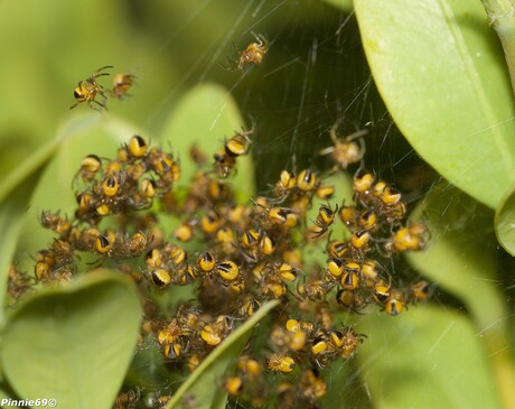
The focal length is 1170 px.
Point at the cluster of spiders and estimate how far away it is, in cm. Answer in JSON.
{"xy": [237, 261], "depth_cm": 7.9}
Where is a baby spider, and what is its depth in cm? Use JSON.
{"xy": [345, 148], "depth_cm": 8.3}
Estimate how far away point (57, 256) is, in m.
0.077
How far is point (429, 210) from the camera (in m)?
0.076
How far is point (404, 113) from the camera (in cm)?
7.1
